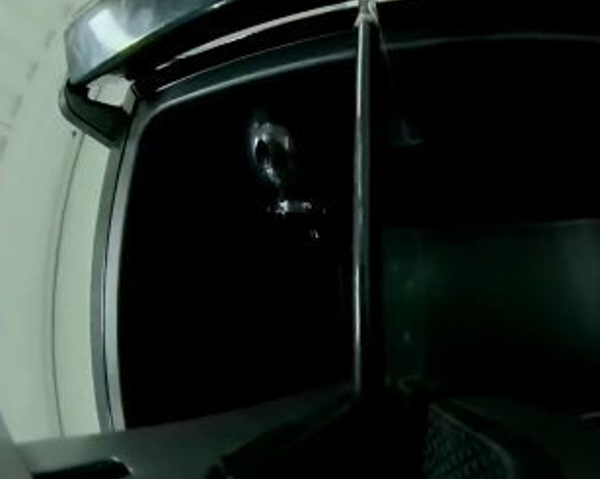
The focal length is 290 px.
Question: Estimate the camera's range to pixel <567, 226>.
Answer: approximately 28.6 cm

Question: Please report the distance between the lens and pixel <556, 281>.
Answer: approximately 28.4 cm

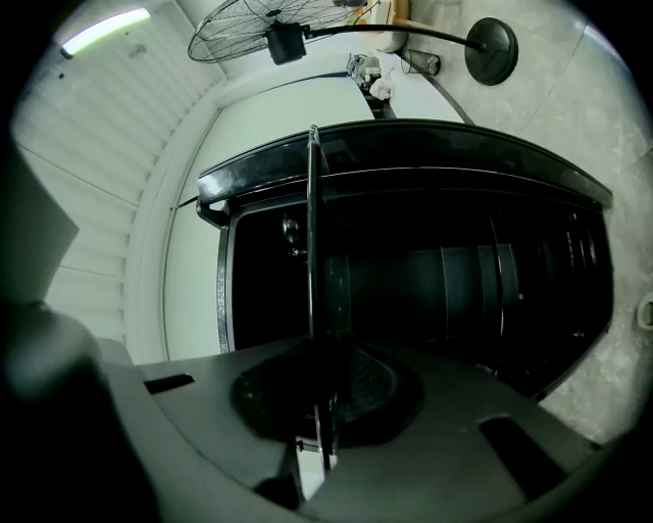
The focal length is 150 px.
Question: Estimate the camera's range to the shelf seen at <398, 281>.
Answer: approximately 42.9 cm

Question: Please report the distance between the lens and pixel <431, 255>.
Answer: approximately 42.2 cm

